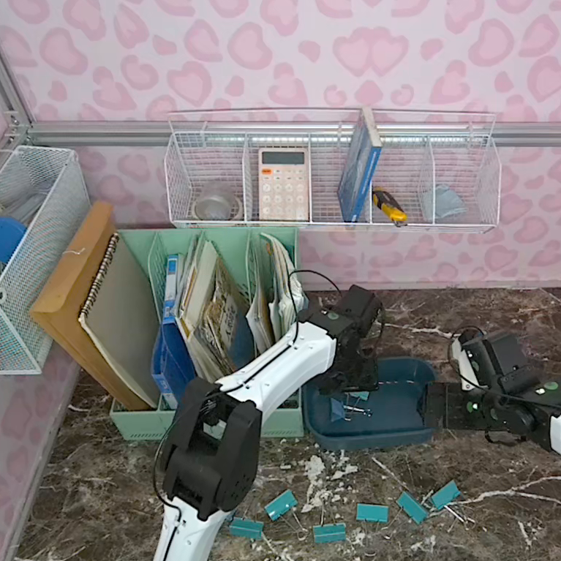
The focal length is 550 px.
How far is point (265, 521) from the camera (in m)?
0.892
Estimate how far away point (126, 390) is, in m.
0.952
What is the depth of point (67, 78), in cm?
91.0
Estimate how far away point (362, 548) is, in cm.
86.8
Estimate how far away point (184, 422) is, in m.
0.593
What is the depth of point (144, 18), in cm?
85.0
